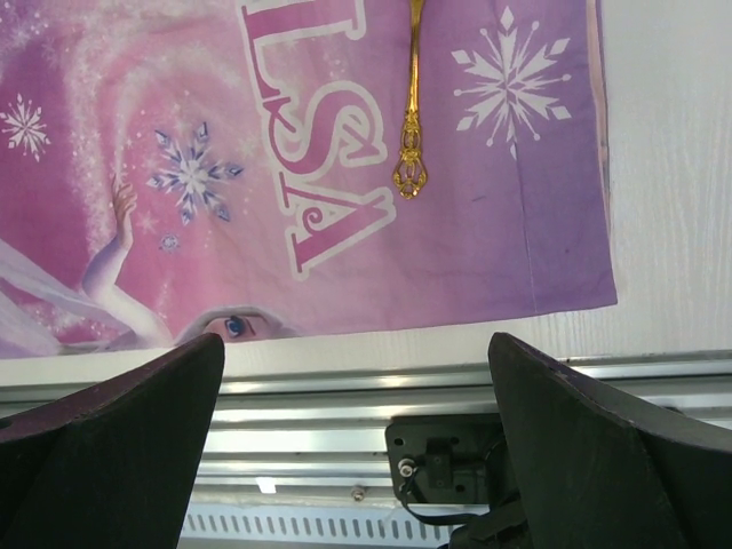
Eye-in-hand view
whats the distance gripper tips -> the gold spoon @ 410,172
[centimetres] -> approximately 15 cm
